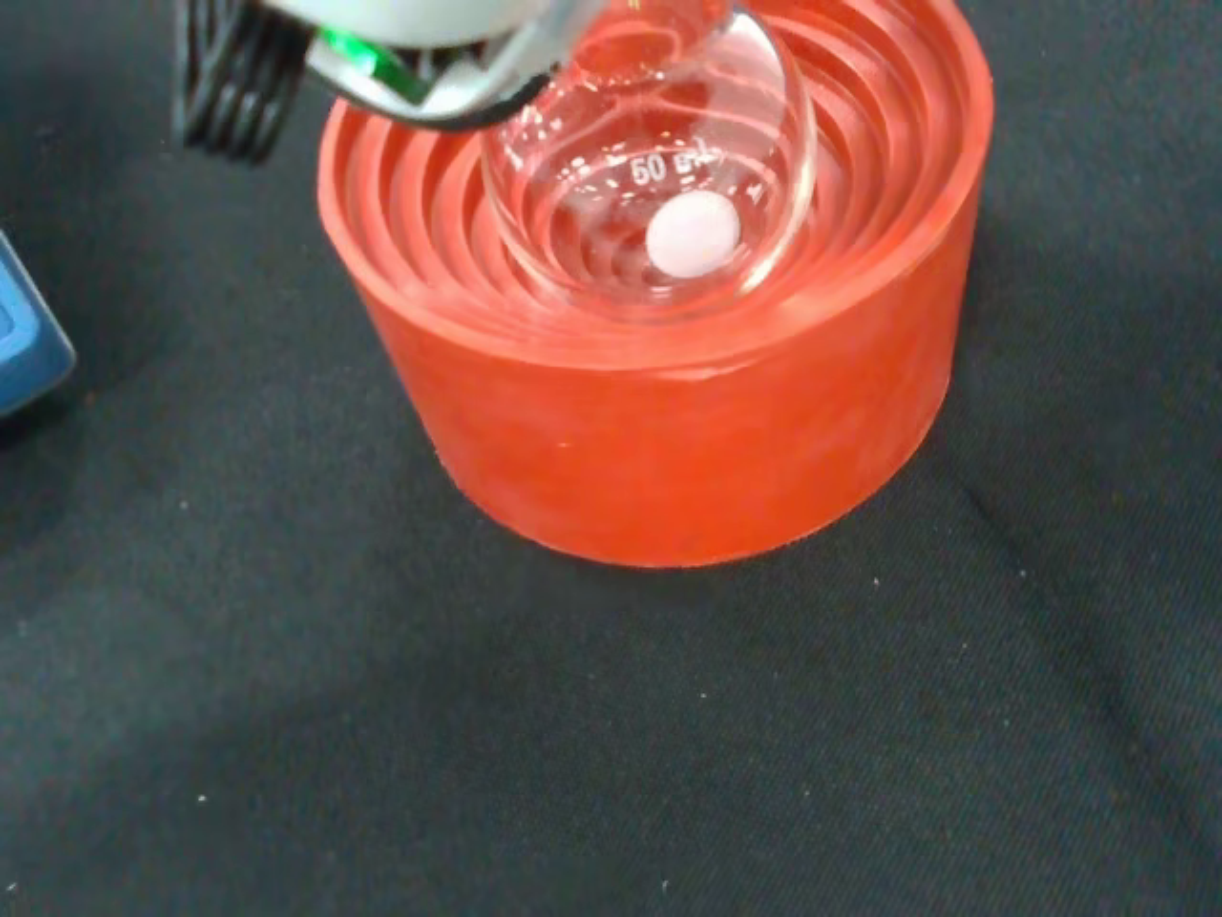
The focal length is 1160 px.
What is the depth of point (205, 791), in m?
0.169
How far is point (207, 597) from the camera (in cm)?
18.8
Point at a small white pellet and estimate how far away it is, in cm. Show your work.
Position in the image: (690, 232)
Edge pixels: (646, 234), (739, 234)
Size in the image = 739 − 646 = 93 px
True size ≈ 1.3 cm
Depth = focal length × true size ÷ size in the image = 1160 × 1.3 ÷ 93 = 16.2 cm
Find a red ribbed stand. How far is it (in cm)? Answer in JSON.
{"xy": [657, 394], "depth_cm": 14.4}
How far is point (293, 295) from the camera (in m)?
0.226
